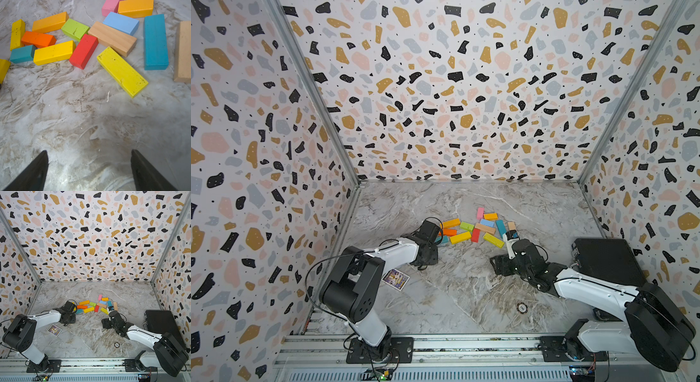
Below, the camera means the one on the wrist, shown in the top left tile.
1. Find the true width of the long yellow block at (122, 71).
That'd be about 1.2in.
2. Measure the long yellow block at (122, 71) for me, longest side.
3.5in or so.
